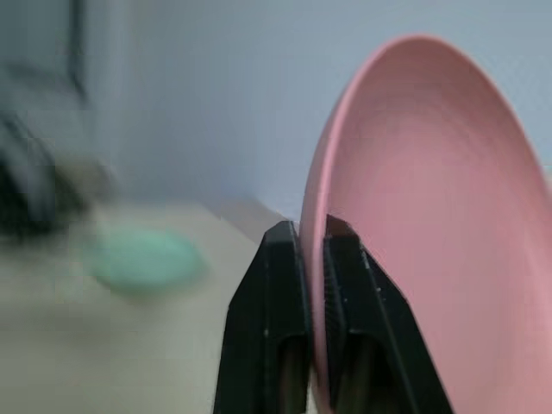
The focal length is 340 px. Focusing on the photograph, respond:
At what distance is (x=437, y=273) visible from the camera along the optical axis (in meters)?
0.146

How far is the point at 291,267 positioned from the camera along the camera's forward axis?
67 millimetres

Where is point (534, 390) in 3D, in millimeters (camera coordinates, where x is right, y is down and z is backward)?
(121, 85, -157)

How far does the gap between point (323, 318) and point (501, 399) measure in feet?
0.426

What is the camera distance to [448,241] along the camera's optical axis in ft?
0.505

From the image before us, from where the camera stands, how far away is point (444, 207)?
0.155 metres

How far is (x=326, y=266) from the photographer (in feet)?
0.225

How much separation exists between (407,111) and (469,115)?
1.76 inches

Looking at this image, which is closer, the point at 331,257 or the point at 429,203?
the point at 331,257

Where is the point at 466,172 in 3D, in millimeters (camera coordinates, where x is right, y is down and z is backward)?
(95, -17, -167)

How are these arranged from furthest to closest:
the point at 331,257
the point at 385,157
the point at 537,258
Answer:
the point at 537,258
the point at 385,157
the point at 331,257

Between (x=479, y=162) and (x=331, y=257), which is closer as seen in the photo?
(x=331, y=257)

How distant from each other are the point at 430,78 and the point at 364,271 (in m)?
0.111

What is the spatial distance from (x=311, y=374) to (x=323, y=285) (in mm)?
17

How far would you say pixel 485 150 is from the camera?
6.75 inches

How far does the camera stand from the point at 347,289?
6.3 centimetres

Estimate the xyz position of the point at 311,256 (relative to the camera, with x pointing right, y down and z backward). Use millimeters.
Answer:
(8, 10, -72)

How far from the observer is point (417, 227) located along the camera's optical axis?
0.464ft

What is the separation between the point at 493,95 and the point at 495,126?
0.017 m

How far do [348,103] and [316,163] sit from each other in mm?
19

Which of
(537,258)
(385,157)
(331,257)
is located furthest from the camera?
(537,258)

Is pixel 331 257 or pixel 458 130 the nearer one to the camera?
pixel 331 257

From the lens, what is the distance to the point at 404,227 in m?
0.136
